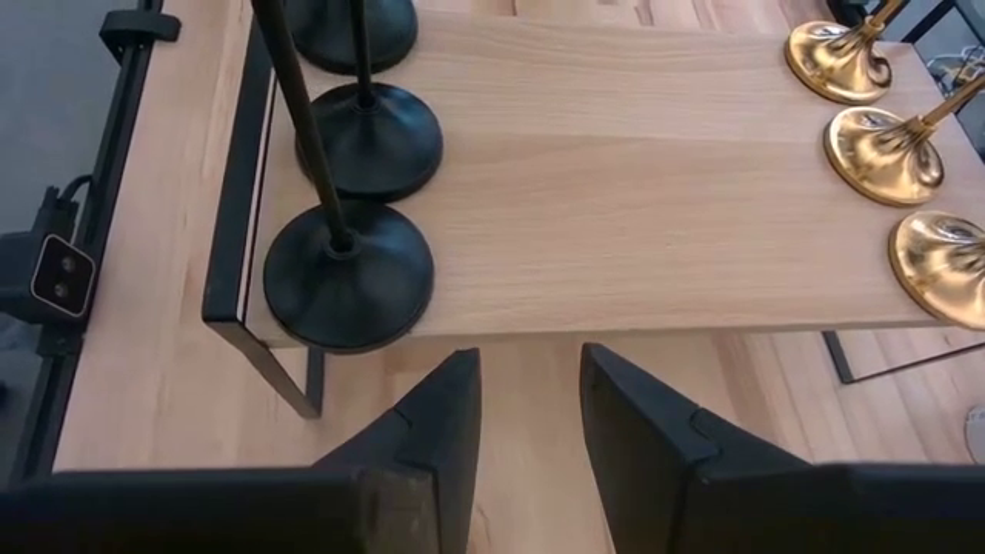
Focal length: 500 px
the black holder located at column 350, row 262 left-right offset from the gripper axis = Left: 6.3 centimeters
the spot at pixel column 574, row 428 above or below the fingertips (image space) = Below
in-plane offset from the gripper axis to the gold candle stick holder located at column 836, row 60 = Right: 19.9 centimeters, up: 7.5 centimeters
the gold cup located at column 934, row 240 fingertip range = 25.9 centimeters
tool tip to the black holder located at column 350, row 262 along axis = 8.1 centimeters
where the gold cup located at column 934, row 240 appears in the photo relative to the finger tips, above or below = Above
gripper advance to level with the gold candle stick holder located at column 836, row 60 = 23.2 centimeters
